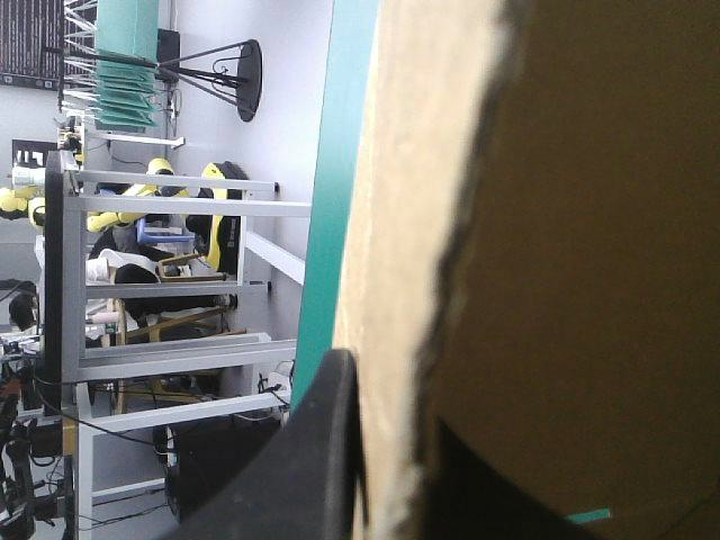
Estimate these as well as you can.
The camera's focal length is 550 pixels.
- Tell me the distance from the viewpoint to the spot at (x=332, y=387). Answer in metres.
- 0.097 m
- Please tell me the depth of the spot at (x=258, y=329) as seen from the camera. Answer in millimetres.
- 3765 mm
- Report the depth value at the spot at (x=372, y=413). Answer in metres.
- 0.089 m
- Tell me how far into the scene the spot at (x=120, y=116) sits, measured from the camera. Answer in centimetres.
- 382.1 cm
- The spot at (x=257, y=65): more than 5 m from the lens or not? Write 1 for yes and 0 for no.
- 0
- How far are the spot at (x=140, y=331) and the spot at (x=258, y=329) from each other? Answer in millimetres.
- 767 mm
